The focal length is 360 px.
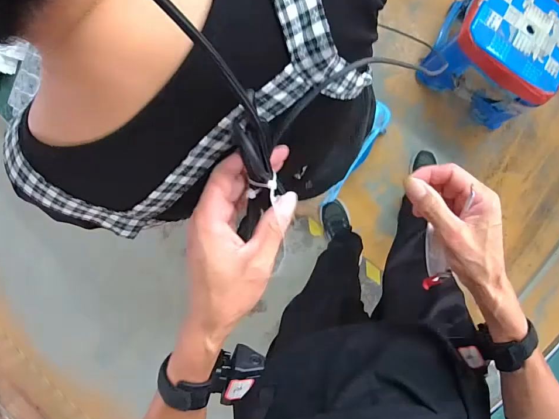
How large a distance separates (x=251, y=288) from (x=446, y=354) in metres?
0.28

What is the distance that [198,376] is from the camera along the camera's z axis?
0.27 metres

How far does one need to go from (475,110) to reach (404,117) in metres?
0.27

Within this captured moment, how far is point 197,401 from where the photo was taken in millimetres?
280

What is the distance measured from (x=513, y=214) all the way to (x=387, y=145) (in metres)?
0.58

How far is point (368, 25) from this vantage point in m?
0.26

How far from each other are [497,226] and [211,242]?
245 millimetres

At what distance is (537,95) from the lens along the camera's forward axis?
68.0 cm

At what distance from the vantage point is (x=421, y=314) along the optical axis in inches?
18.08

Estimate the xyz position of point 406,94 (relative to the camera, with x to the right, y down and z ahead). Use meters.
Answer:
(0.454, -0.420, 1.195)

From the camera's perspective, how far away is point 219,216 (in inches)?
10.36

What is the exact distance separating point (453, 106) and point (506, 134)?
9.24 inches

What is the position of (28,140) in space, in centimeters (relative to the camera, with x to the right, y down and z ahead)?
(-19.0, -5.5, 22.1)

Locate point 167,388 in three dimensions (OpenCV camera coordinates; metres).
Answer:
(-0.100, 0.157, 0.279)

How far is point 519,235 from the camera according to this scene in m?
1.21

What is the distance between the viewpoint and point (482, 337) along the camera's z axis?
329 millimetres

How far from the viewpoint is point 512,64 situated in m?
0.66
